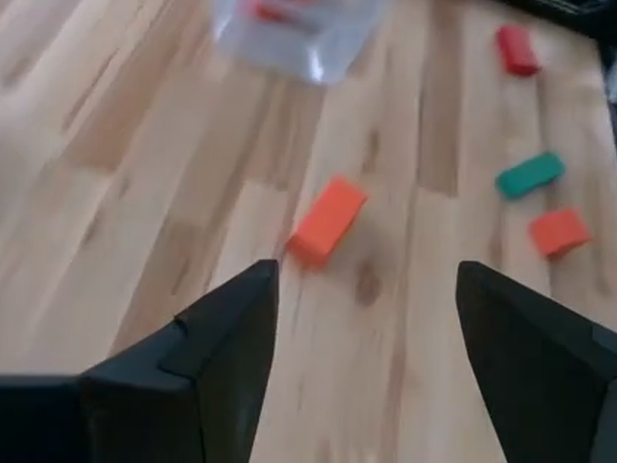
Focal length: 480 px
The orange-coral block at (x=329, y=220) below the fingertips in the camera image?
No.
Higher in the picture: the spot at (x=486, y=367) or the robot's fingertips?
The robot's fingertips.
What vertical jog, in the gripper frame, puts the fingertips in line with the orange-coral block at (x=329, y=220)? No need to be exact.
7 centimetres down.
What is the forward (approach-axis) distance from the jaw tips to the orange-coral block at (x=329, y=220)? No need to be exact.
Approx. 21 centimetres.
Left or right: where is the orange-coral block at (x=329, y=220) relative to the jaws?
Left.
